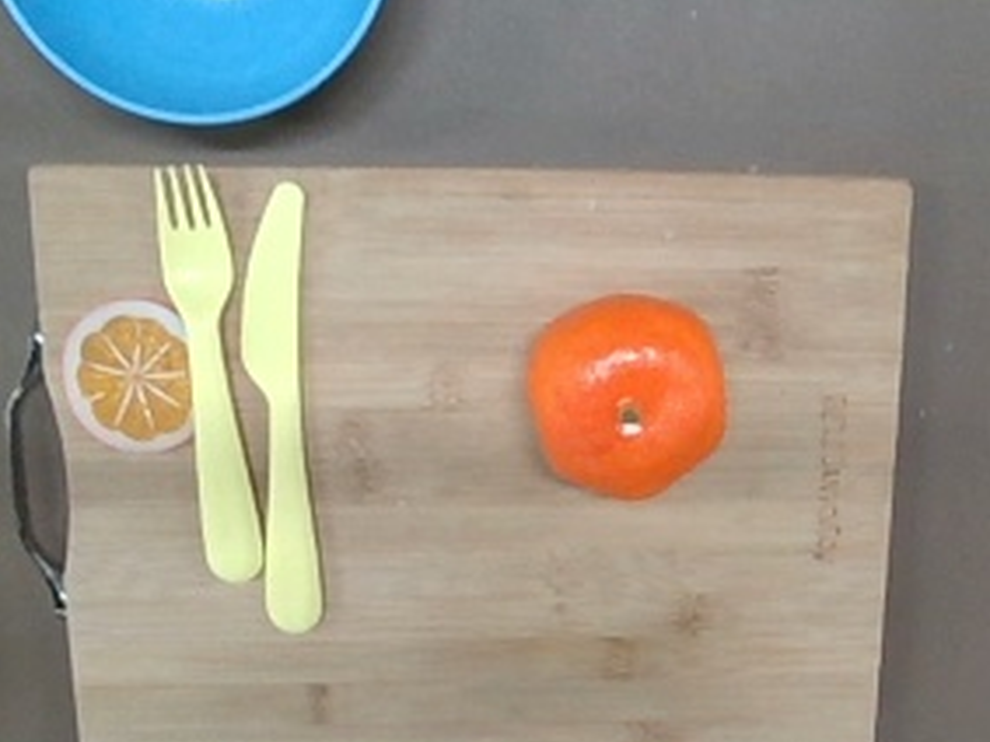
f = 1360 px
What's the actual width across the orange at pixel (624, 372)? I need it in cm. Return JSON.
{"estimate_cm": 6.9}

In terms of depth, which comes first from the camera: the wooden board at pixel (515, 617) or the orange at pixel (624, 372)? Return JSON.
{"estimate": "orange"}

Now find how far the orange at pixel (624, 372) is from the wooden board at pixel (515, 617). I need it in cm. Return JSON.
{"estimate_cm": 12.8}

